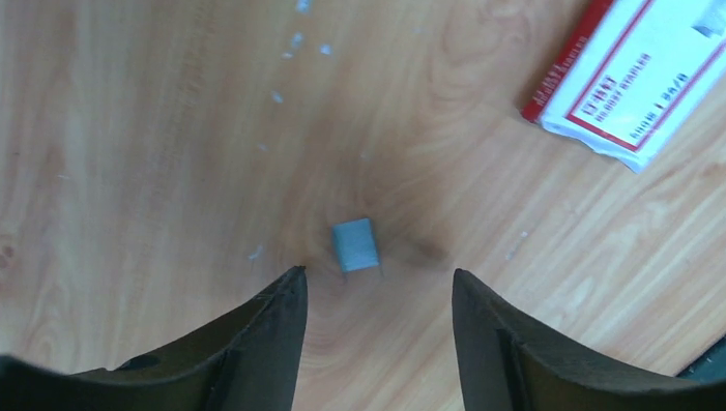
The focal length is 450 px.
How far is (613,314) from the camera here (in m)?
0.173

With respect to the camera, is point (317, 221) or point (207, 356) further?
point (317, 221)

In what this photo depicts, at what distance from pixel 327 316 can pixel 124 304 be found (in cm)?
7.0

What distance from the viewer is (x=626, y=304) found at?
0.171m

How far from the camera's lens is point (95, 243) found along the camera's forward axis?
0.464 feet

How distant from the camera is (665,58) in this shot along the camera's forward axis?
10.9 centimetres

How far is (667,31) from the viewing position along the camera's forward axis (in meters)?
0.105

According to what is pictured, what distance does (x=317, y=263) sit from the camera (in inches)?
5.93

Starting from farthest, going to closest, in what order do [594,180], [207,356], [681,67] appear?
[594,180], [681,67], [207,356]

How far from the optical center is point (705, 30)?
106 millimetres

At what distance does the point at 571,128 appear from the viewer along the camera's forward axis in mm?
117

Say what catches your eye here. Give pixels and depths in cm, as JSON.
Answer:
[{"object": "red-and-white carton", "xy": [662, 55], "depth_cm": 10.8}, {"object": "bench", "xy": [91, 127], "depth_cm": 12.3}]

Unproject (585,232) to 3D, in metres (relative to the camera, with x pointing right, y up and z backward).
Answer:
(0.077, -0.009, -0.151)

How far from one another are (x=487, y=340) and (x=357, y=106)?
0.069 meters

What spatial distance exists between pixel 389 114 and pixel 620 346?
146mm

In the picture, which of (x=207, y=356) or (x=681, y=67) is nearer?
(x=207, y=356)

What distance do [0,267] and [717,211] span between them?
0.239 m

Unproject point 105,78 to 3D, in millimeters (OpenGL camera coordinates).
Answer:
(-65, 32, -116)
